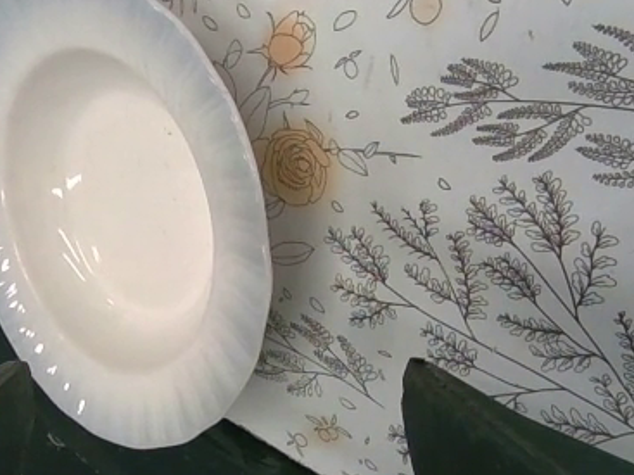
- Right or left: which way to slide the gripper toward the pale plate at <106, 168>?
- Left.
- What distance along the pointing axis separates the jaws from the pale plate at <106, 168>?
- About 0.137 metres.
